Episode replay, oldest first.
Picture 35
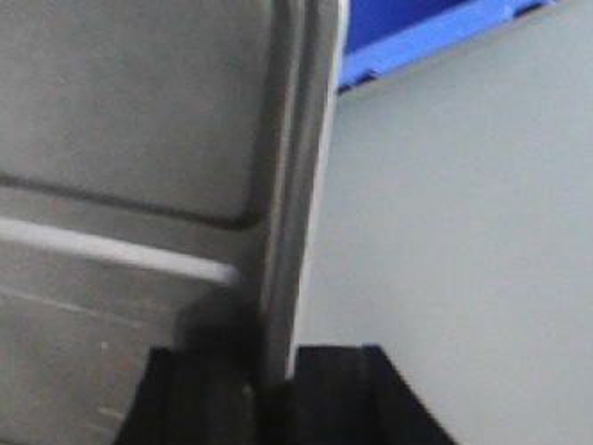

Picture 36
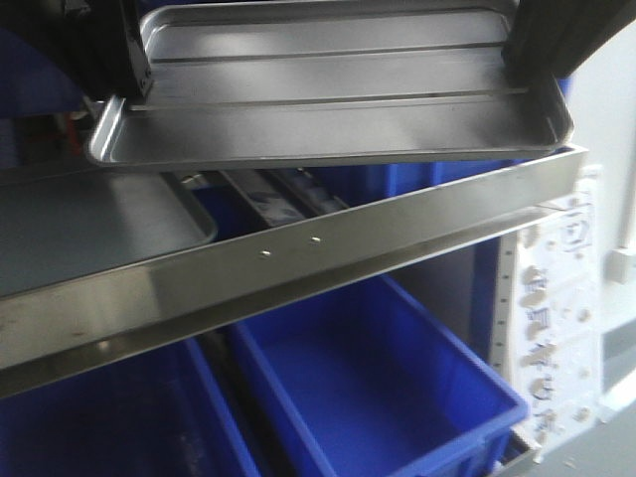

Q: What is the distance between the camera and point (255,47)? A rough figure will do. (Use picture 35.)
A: Point (255,47) sits about 11 cm away.
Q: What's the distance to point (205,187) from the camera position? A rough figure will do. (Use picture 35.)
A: Roughly 12 cm.
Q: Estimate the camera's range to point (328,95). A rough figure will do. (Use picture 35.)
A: Its depth is about 11 cm.
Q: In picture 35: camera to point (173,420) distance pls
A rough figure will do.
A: The depth is 10 cm.
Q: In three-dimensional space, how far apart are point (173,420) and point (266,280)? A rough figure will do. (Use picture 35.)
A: Just about 3 cm.
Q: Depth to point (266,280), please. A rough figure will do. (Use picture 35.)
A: Roughly 12 cm.
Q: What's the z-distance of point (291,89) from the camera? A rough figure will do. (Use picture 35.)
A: 11 cm from the camera.
